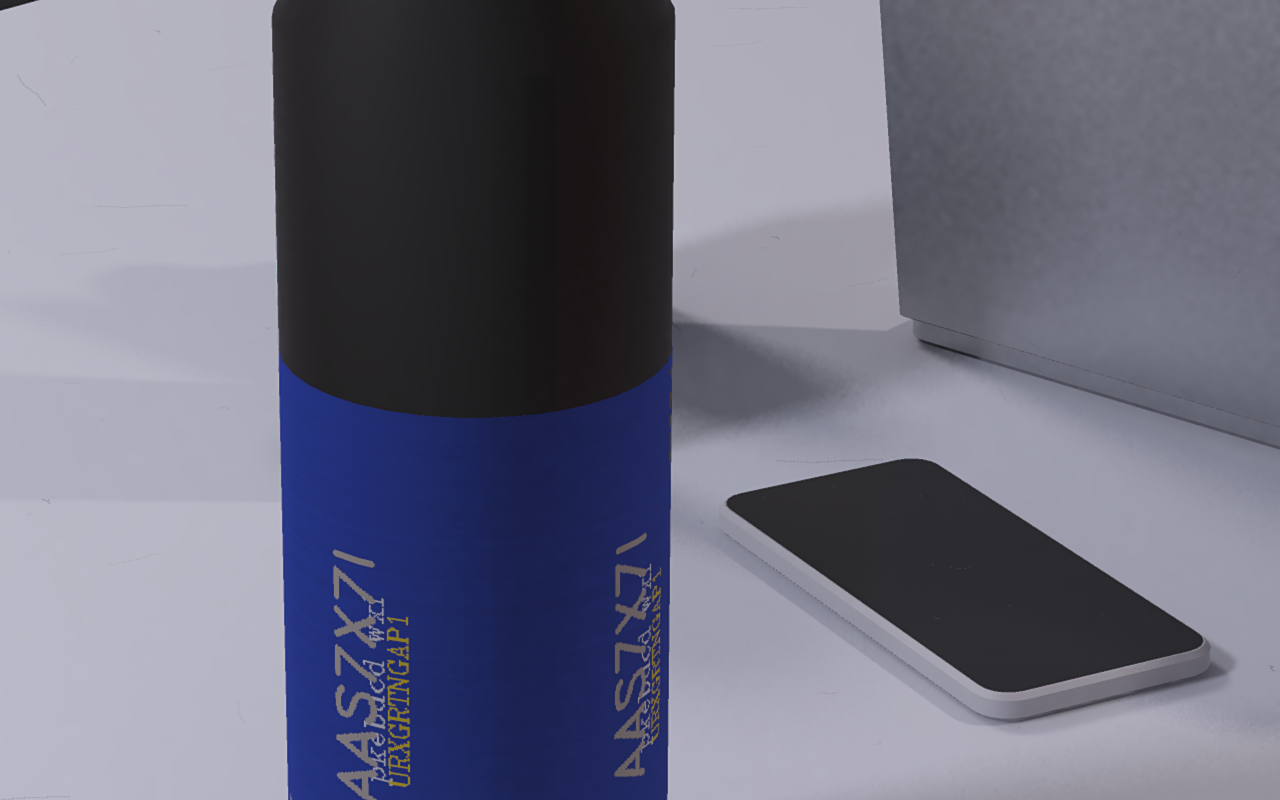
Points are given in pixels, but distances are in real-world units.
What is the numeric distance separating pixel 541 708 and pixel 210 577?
0.942 feet

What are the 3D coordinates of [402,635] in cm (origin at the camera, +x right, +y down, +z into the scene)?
(-5.2, 5.2, 108.9)

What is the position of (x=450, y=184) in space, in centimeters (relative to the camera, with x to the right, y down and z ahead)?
(-4.0, -4.6, 104.6)

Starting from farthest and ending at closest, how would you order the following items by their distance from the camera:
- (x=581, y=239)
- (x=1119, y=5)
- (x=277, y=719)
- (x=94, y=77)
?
(x=94, y=77) > (x=1119, y=5) > (x=277, y=719) > (x=581, y=239)

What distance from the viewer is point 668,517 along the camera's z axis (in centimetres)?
111.6

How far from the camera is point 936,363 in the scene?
151.7 cm

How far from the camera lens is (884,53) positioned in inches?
58.64

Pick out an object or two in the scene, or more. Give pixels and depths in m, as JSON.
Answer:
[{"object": "phone", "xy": [964, 589], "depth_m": 1.341}]

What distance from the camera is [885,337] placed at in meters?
1.537

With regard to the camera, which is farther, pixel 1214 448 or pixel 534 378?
pixel 1214 448

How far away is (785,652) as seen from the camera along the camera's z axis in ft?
4.340

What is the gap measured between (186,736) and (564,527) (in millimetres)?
224

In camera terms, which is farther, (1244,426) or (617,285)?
(1244,426)

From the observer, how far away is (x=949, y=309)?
1517mm

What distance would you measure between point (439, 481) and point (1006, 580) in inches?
12.27

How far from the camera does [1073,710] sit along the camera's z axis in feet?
4.236

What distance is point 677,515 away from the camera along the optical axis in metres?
1.407

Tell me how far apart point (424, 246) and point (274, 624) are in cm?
30.4
